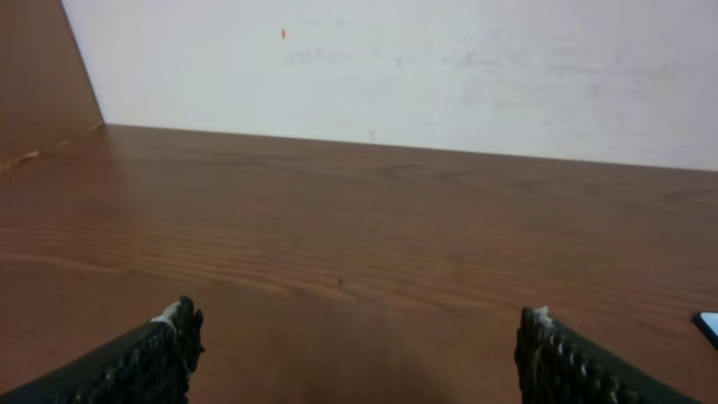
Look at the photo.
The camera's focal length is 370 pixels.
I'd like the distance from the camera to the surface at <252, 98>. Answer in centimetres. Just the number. 61.2
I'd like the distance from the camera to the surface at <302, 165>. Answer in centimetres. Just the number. 54.7
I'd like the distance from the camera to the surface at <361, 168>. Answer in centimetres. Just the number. 54.1
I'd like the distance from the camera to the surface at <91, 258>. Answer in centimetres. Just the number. 35.8
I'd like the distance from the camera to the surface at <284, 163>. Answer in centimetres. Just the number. 55.2
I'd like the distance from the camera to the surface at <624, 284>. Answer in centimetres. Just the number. 35.0
